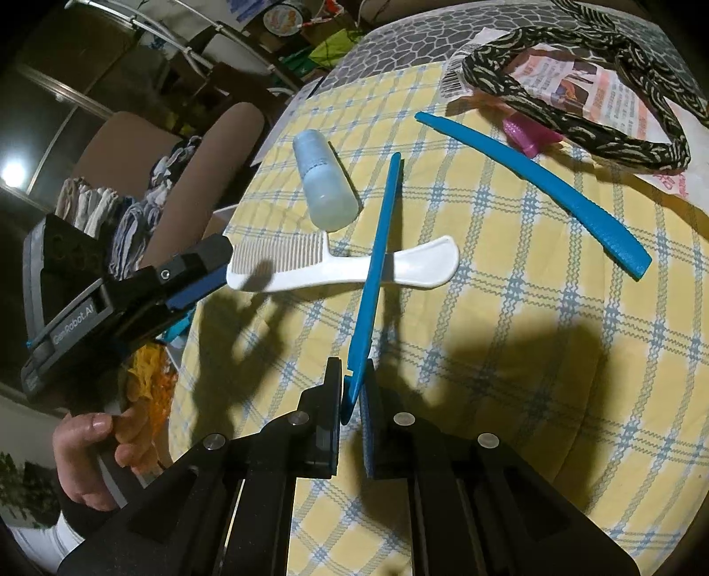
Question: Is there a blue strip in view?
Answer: Yes.

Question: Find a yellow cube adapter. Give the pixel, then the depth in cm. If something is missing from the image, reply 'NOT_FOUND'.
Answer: NOT_FOUND

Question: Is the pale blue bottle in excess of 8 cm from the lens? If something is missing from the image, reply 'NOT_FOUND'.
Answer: Yes.

